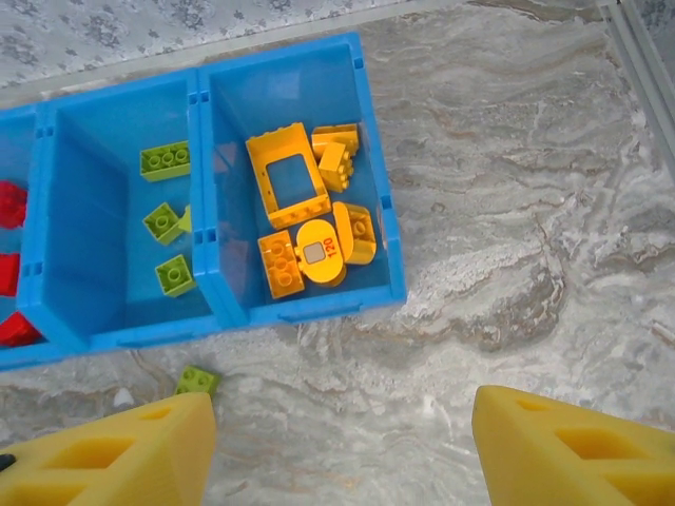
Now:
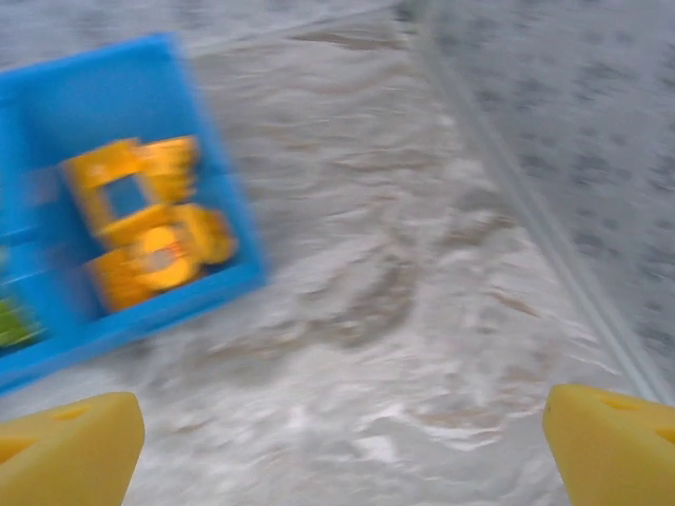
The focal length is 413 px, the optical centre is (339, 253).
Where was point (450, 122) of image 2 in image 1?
[639, 121]
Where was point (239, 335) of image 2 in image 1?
[385, 320]
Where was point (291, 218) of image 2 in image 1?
[446, 212]
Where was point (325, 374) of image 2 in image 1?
[459, 372]
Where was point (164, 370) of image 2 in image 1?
[317, 337]
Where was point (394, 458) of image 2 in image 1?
hidden
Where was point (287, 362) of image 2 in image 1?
[425, 353]
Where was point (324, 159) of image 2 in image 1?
[488, 151]
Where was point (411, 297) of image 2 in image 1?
[558, 315]
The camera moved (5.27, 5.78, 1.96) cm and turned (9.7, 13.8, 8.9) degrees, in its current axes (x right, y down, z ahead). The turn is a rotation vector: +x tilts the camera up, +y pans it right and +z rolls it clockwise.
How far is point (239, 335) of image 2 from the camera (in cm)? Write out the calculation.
Same point in image 1: (385, 320)
Lens distortion: small
With the camera's turn undone = (385, 320) rotated by (-9.7, -13.8, -8.9) degrees = (301, 394)
Shift in x = 301 - 239 = 62 px
Pixels from centre = 301 - 339 = -38 px
Depth = (focal length * move right - pixels from centre * move ahead) / shift = (413 * 5.27 - (-38) * 1.96) / 62 = (2176.51 - (-74.48)) / 62 = 2250.99 / 62 = 36.3 cm
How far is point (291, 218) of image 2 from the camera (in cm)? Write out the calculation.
Same point in image 1: (446, 212)
Lens distortion: small
With the camera's turn undone = (446, 212) rotated by (-9.7, -13.8, -8.9) degrees = (342, 274)
Shift in y = 274 - 218 = 56 px
Pixels from centre = 274 - 253 = 21 px
Depth = (focal length * move down - pixels from centre * move ahead) / shift = (413 * 5.78 - 21 * 1.96) / 56 = (2387.14 - 41.16) / 56 = 2345.98 / 56 = 41.9 cm
